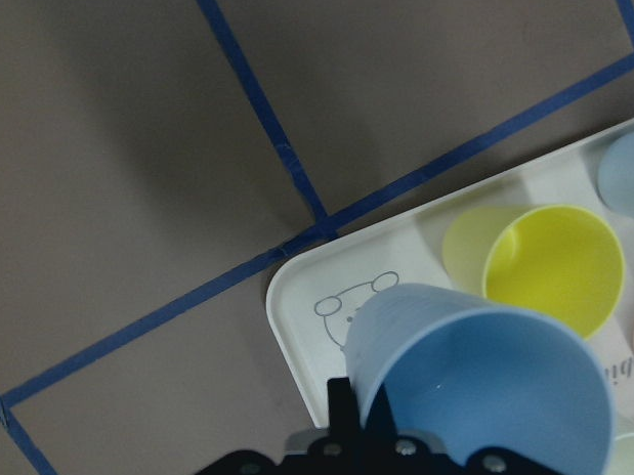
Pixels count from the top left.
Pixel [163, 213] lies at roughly 294 mm from the camera.
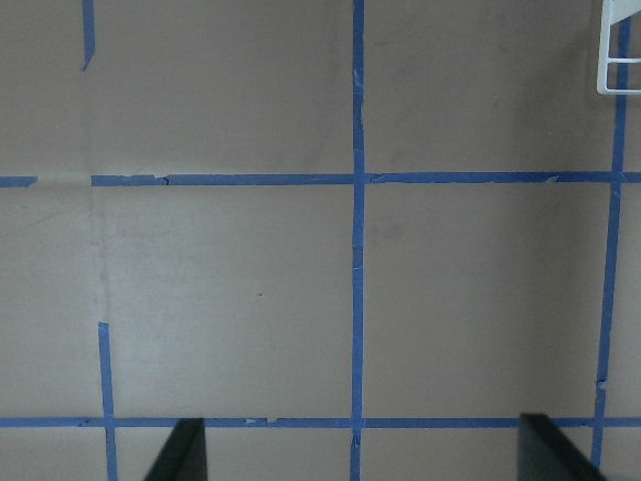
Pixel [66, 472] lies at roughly 517 mm from the camera.
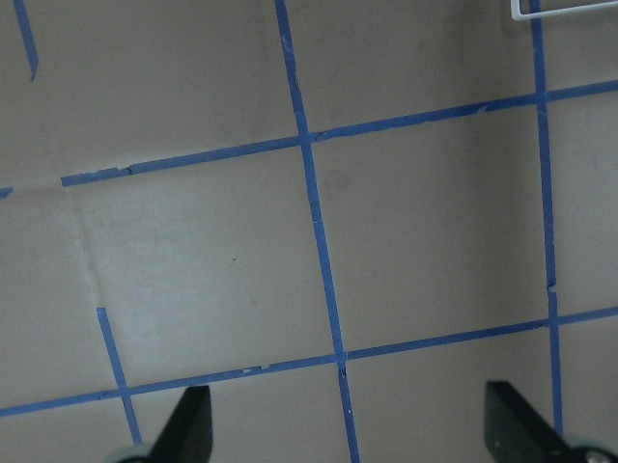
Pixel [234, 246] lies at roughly 471 mm from the camera.
